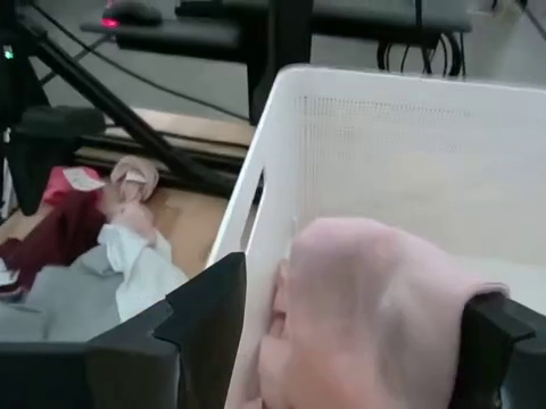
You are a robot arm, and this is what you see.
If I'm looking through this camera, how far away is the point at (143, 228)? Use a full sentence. The distance from the camera to the point at (143, 228) is 0.439m.
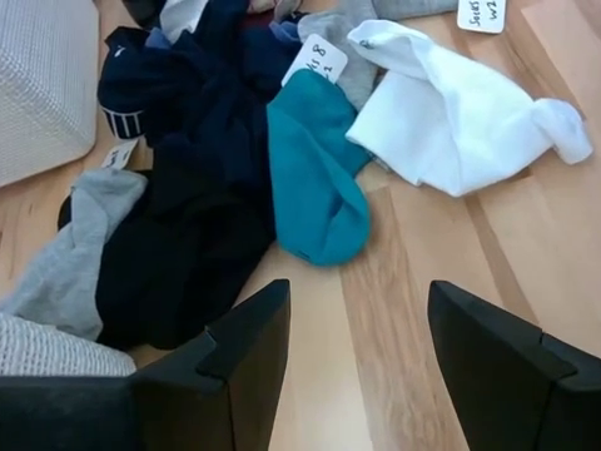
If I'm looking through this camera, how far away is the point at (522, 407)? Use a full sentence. The distance from the camera to the point at (522, 407) is 0.062m.
